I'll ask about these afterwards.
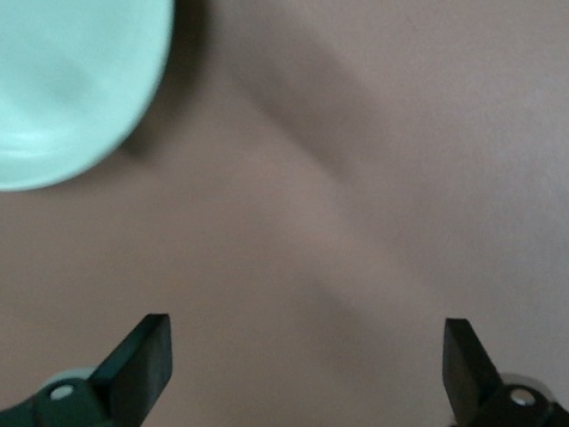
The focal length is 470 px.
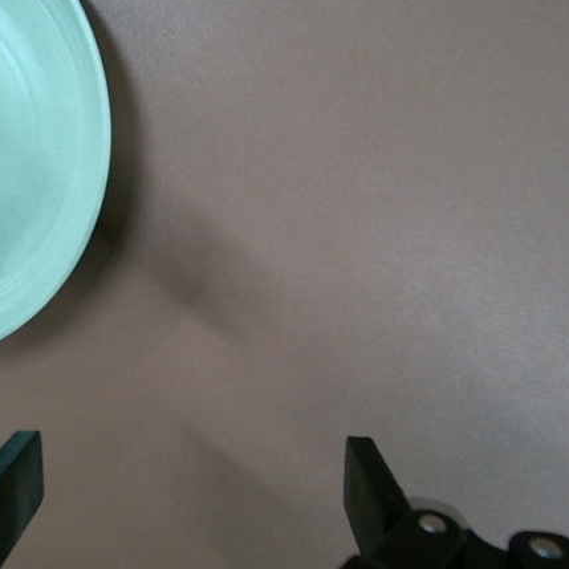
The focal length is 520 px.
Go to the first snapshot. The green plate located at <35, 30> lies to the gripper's left.
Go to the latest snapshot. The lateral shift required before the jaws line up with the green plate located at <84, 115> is 4.9cm to the left.
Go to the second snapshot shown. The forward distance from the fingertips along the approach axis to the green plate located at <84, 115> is 5.8cm.
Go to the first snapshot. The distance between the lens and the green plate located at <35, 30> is 22.0cm.
